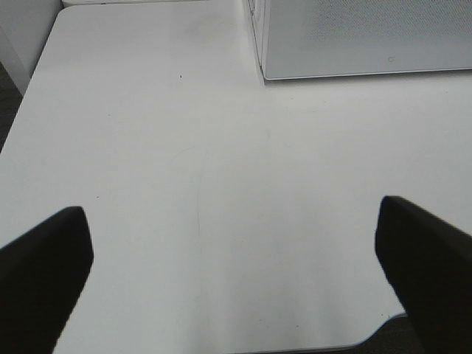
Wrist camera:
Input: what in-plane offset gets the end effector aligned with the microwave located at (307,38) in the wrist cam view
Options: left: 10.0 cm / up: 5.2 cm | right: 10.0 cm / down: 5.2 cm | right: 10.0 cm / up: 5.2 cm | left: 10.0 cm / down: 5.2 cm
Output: right: 10.0 cm / up: 5.2 cm
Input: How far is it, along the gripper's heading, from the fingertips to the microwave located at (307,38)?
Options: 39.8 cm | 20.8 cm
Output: 39.8 cm
